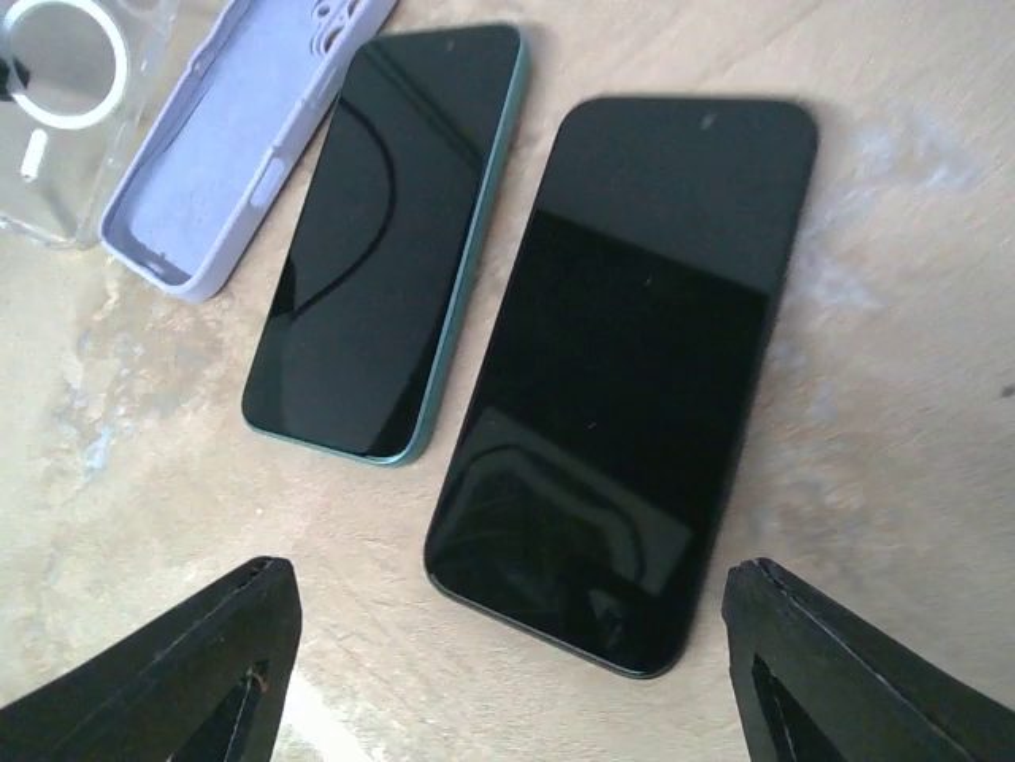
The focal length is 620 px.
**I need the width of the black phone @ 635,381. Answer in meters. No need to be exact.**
0.07

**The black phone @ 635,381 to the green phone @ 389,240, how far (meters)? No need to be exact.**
0.09

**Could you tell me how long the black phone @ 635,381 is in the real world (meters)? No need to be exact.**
0.15

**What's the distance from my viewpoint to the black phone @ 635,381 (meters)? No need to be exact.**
0.15

